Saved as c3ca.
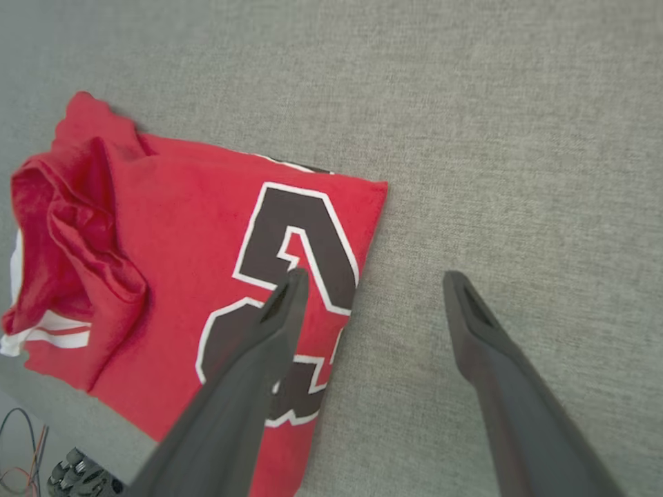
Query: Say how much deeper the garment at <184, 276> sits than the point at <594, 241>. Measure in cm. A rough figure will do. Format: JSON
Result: {"estimate_cm": 5}
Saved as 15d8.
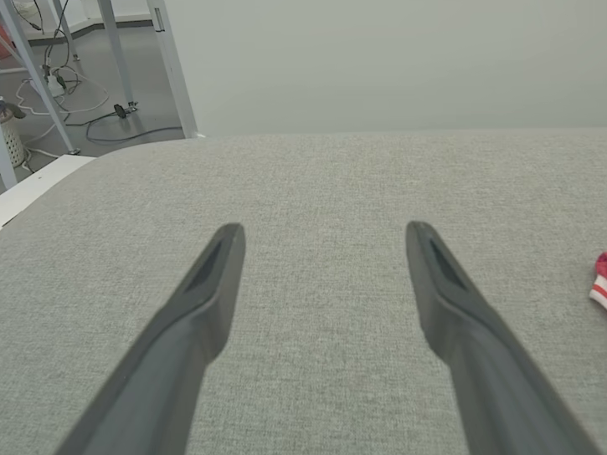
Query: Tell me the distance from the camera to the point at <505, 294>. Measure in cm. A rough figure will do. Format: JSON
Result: {"estimate_cm": 23}
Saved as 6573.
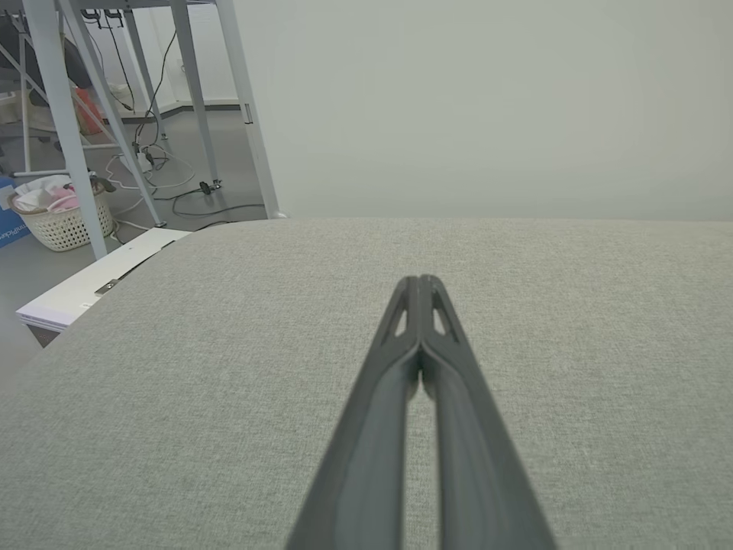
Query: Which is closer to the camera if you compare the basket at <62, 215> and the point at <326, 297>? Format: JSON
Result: {"estimate": "point at <326, 297>"}
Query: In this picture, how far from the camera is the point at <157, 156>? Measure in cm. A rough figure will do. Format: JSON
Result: {"estimate_cm": 212}
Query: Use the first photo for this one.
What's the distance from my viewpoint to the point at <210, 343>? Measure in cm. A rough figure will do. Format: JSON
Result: {"estimate_cm": 16}
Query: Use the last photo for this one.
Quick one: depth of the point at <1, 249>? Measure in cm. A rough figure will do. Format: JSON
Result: {"estimate_cm": 139}
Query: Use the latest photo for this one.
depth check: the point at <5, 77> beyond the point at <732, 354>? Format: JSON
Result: {"estimate": true}
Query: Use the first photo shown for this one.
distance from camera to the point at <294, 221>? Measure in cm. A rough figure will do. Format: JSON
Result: {"estimate_cm": 15}
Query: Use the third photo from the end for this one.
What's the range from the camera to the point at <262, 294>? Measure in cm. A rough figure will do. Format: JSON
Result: {"estimate_cm": 15}
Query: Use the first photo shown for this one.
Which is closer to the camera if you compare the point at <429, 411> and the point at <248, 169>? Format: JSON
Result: {"estimate": "point at <429, 411>"}
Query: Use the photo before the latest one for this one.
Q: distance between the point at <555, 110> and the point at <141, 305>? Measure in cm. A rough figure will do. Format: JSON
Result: {"estimate_cm": 63}
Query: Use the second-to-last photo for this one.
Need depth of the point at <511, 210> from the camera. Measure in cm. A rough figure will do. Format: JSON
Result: {"estimate_cm": 29}
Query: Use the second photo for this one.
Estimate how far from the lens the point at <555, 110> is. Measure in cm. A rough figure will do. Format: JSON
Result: {"estimate_cm": 59}
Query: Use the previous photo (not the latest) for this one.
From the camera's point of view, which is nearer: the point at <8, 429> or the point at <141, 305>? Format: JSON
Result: {"estimate": "point at <8, 429>"}
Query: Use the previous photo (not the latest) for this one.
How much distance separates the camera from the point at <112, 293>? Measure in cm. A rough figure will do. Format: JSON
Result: {"estimate_cm": 27}
